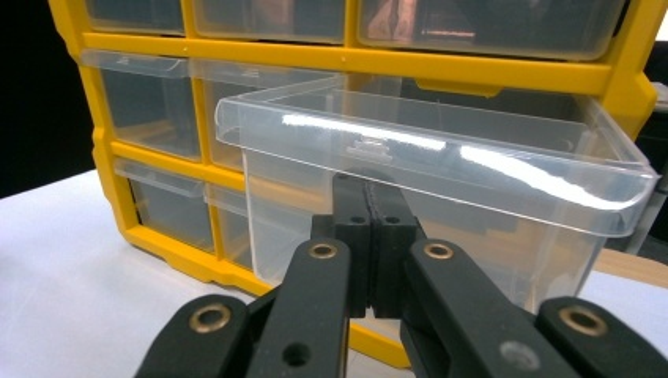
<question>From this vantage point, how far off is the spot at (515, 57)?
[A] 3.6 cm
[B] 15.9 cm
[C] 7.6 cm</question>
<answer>[B]</answer>
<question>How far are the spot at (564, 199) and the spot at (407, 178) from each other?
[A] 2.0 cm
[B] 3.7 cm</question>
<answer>[B]</answer>
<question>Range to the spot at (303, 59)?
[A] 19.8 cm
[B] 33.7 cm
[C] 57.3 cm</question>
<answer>[A]</answer>
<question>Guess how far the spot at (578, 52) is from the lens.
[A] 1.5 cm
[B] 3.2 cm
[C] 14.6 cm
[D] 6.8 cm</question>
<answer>[C]</answer>
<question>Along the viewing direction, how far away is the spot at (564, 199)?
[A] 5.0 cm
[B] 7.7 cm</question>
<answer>[B]</answer>
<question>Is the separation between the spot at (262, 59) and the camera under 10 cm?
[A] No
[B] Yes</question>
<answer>[A]</answer>
